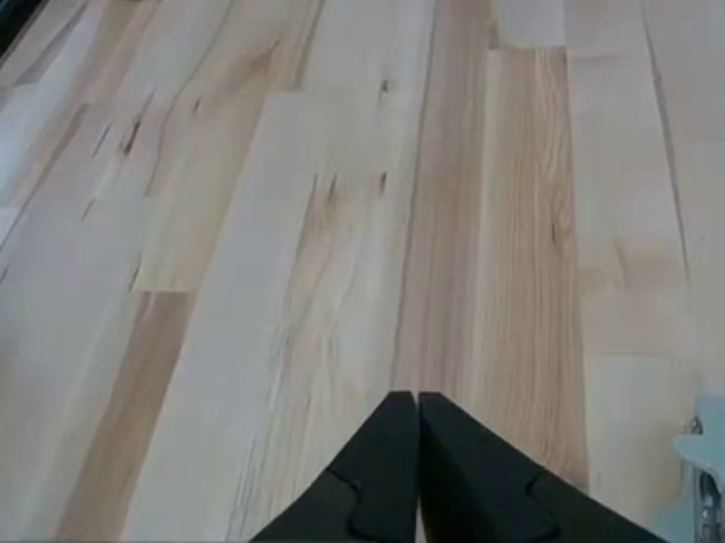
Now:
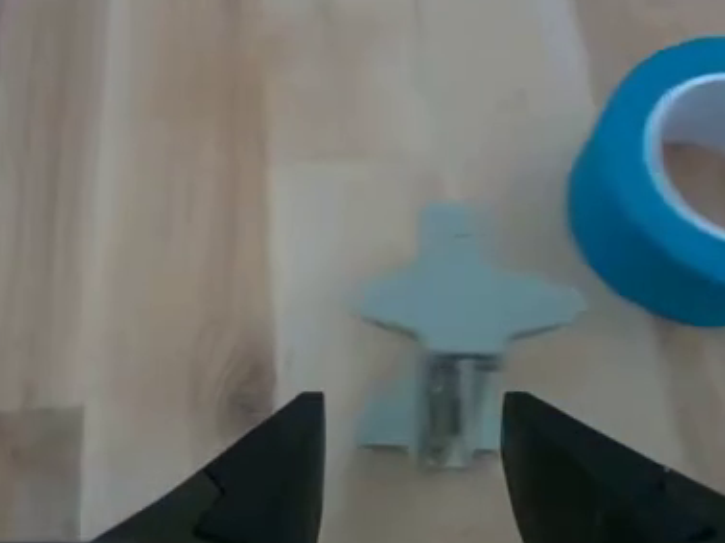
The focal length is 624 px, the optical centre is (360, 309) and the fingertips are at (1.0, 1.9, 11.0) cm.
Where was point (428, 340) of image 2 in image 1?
[720, 477]
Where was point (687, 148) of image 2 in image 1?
out of view
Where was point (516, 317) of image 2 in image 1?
out of view
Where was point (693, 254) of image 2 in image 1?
out of view
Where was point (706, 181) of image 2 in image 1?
out of view
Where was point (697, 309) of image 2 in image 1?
out of view
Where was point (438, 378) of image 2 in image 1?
[706, 504]
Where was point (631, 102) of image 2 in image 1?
out of view
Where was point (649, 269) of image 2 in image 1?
out of view
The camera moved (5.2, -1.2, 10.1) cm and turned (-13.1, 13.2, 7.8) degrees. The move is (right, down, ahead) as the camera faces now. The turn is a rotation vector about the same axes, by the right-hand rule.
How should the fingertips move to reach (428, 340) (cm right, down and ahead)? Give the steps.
Same point in image 1: (720, 477)
Lens distortion: small
With the camera's turn undone = (720, 477) rotated by (13.1, -13.2, -7.8) degrees = (550, 287)
Shift in x = 550 - 428 = 122 px
Pixels from centre = 550 - 360 = 190 px
Depth = (focal length * move right - pixels from centre * move ahead) / shift = (624 * 5.2 - 190 * 10.1) / 122 = (3244.8 - 1919) / 122 = 1325.8 / 122 = 10.9 cm
Right of the camera = (x - centre x) * depth / focal length = (428 - 360) * 10.9 / 624 = 1.2 cm
Down from the camera = (y - centre y) * depth / focal length = (340 - 309) * 10.9 / 624 = 0.5 cm
From the fingertips = (right, down, depth) - fingertips = (1.2, 0.5, 10.9) - (1.0, 1.9, 11.0) = (0.2, -1.4, -0.1) cm
Between the fingers? maybe
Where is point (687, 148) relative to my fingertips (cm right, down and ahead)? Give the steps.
Same point in image 1: out of view, so can't triangulate
Estimated depth ≈ 15.8 cm
Right of the camera = (x - centre x) * depth / focal length = (687 - 360) * 15.8 / 624 = 8.3 cm
Down from the camera = (y - centre y) * depth / focal length = (148 - 309) * 15.8 / 624 = -4.1 cm
From the fingertips = (right, down, depth) - fingertips = (8.3, -4.1, 15.8) - (1.0, 1.9, 11.0) = (7.3, -6.0, 4.8) cm
Between the fingers? no
